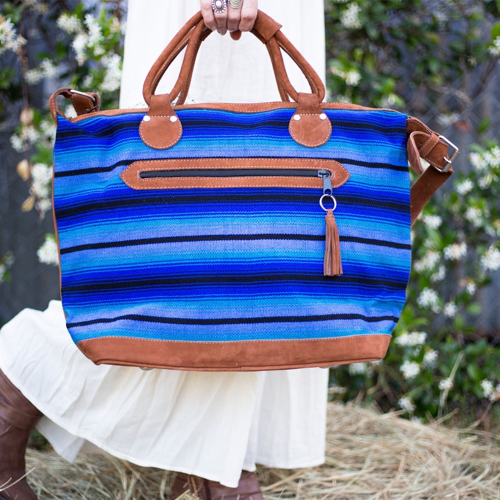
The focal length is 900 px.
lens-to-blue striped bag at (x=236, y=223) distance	1.25 m
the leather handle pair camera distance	1.30 m
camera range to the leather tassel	1.26 m
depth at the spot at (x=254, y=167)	1.27 m
